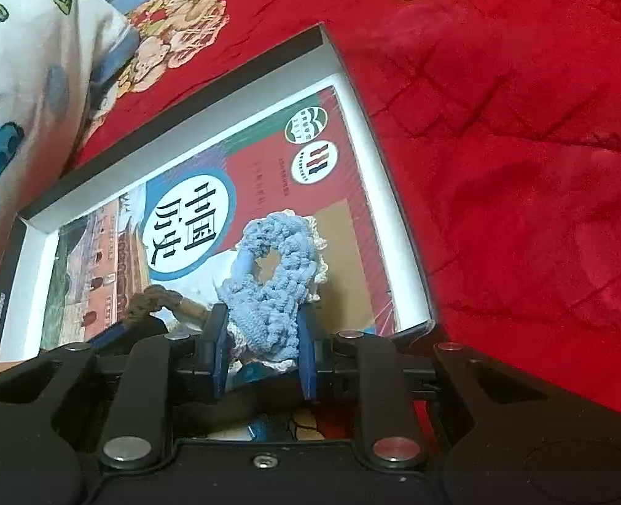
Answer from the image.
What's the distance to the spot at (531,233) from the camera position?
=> It's 18.2 cm away.
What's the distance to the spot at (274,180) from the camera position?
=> It's 26.9 cm away.
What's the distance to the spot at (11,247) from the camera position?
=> It's 34.7 cm away.
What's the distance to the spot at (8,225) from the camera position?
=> It's 38.3 cm away.
